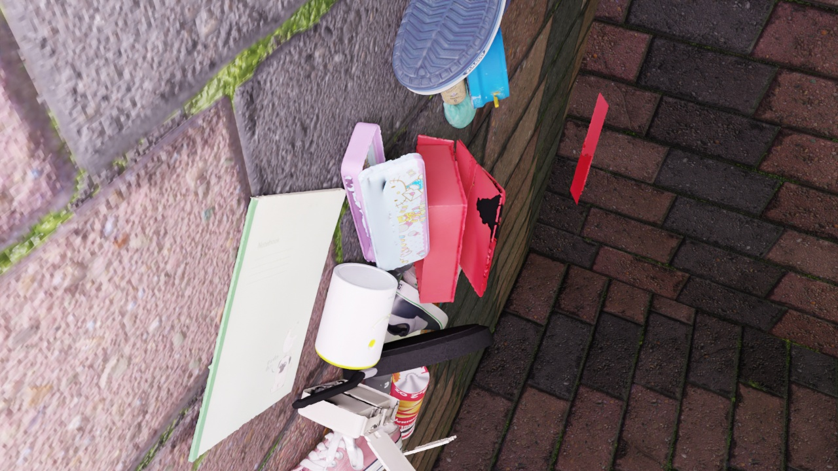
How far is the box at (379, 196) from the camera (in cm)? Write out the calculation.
Edges: (376, 124), (389, 269)
Physical size across the view ≈ 17.1 cm
Size in the image = √((389 − 376)² + (269 − 124)²) = 146 px
Focal length ≈ 600 px
Distance from the camera = focal length × physical size / size in the image = 600 × 17.1 / 146 = 70.3 cm
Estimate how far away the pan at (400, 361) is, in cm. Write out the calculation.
Edges: (293, 402), (492, 337)
Physical size across the view ≈ 28.8 cm
Size in the image = √((492 − 293)² + (402 − 337)²) = 209 px
Distance from the camera = focal length × physical size / size in the image = 600 × 28.8 / 209 = 82.7 cm
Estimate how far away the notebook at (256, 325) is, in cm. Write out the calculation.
Edges: (274, 194), (210, 449)
Physical size across the view ≈ 26.2 cm
Size in the image = √((274 − 210)² + (449 − 194)²) = 263 px
Distance from the camera = focal length × physical size / size in the image = 600 × 26.2 / 263 = 59.8 cm
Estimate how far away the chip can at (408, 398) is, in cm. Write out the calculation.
Edges: (411, 369), (403, 439)
Physical size across the view ≈ 13.5 cm
Size in the image = √((411 − 403)² + (439 − 369)²) = 70 px
Distance from the camera = focal length × physical size / size in the image = 600 × 13.5 / 70 = 115.7 cm
